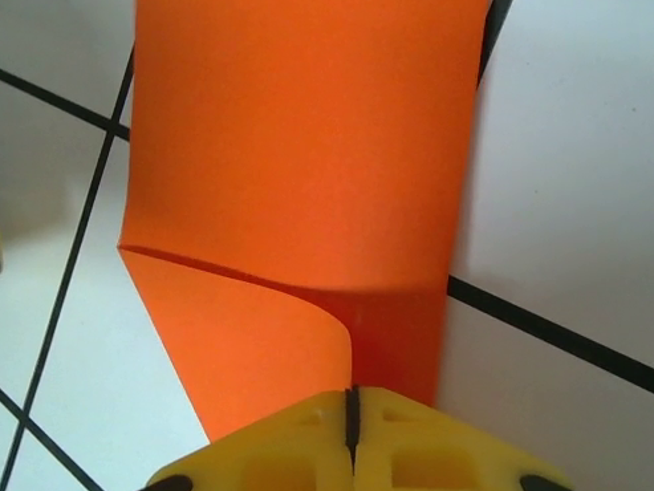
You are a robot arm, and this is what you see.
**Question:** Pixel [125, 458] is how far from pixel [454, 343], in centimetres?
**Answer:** 10.3 cm.

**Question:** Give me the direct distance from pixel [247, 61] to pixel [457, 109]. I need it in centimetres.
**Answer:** 5.7 cm.

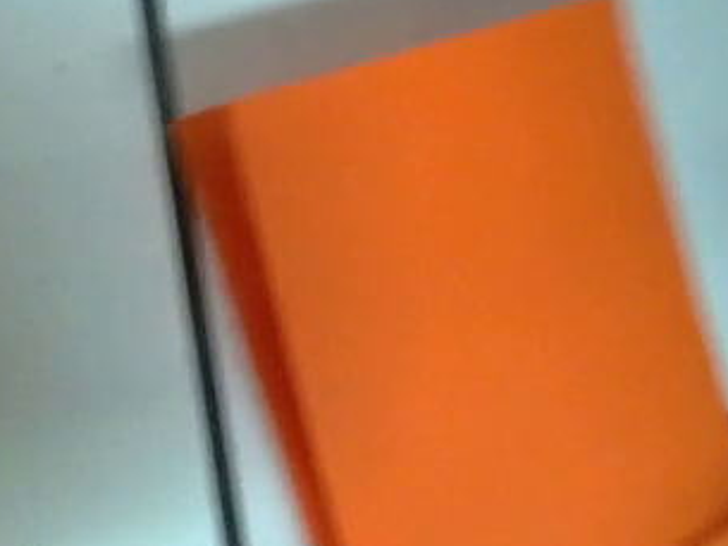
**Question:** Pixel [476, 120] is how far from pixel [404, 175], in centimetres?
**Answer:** 1.9 cm.

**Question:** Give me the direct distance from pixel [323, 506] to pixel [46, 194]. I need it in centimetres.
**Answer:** 6.4 cm.

